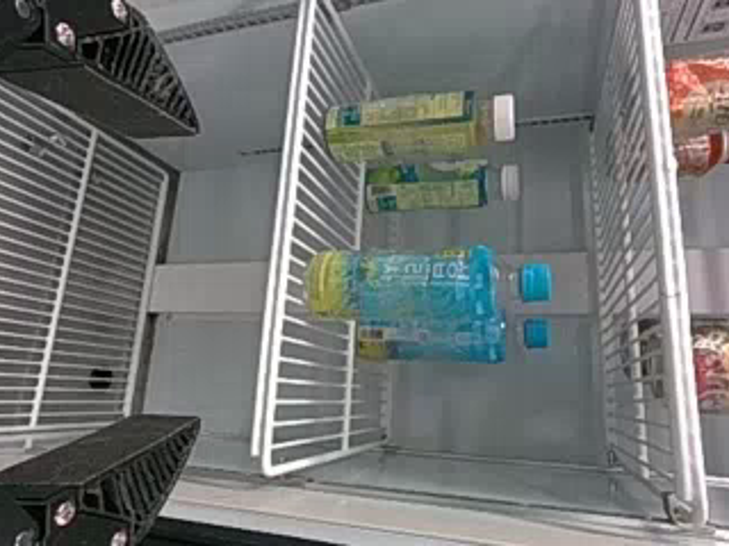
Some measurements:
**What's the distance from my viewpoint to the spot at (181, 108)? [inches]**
I'd estimate 6.9 in.

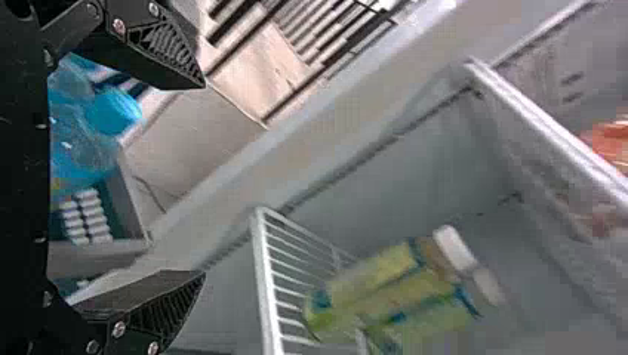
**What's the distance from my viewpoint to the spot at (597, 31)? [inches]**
I'd estimate 13.2 in.

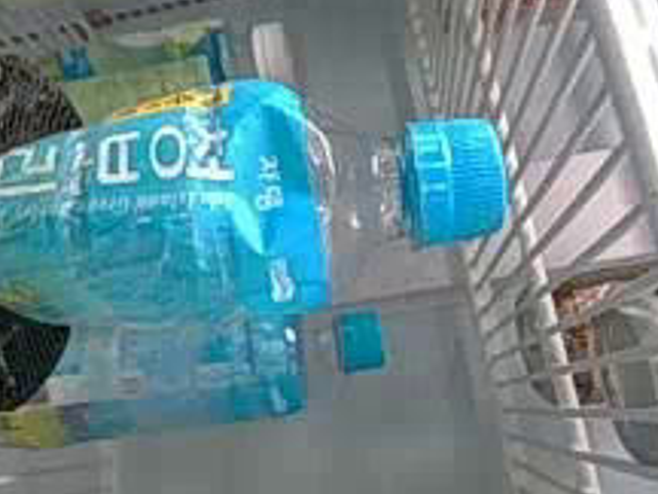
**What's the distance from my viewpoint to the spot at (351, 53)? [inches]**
I'd estimate 22.0 in.

